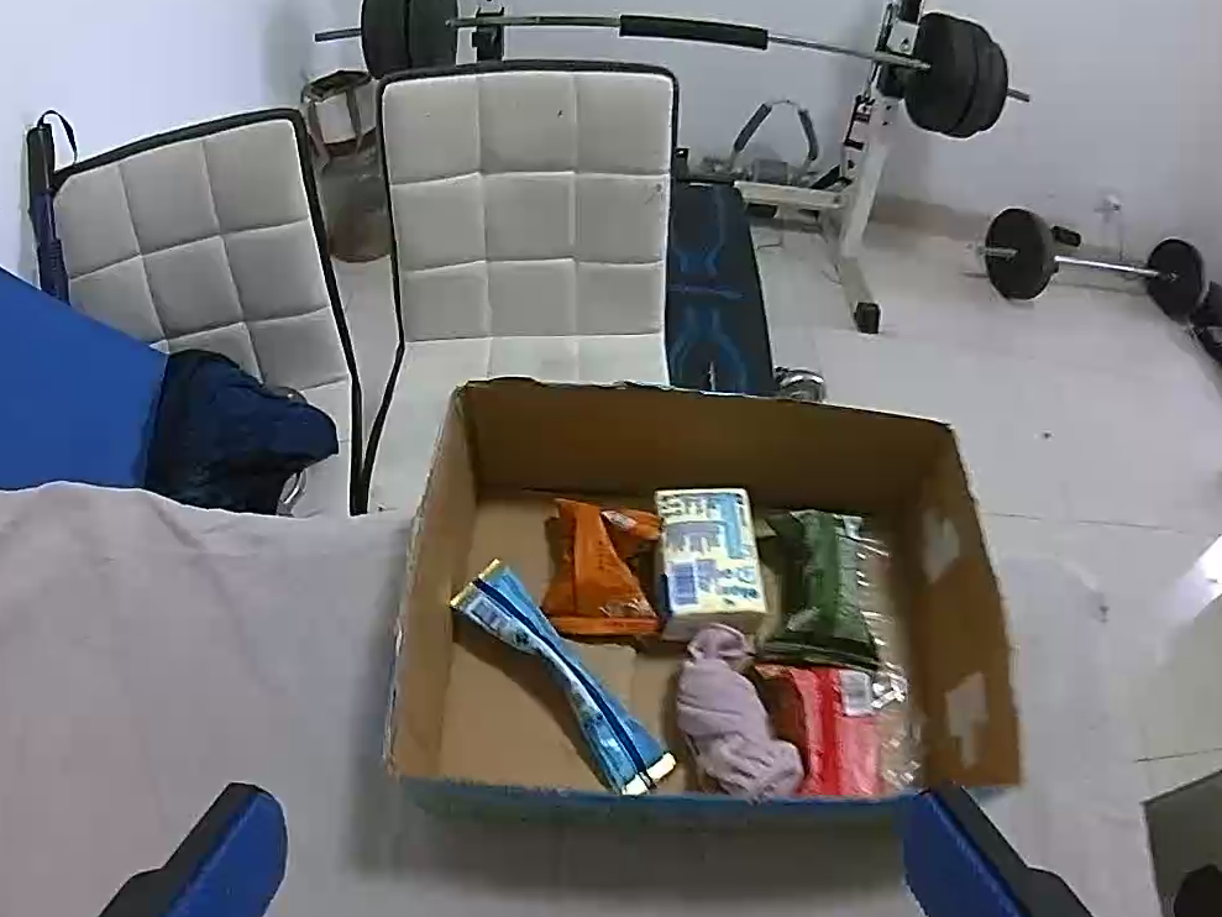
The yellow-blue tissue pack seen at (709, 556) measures 6.5 cm across.
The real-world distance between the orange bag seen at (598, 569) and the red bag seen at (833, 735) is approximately 17.4 cm.
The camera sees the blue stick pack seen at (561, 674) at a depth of 45.2 cm.
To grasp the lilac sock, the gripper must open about 5.1 cm.
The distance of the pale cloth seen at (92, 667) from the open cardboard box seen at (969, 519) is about 60.1 cm.
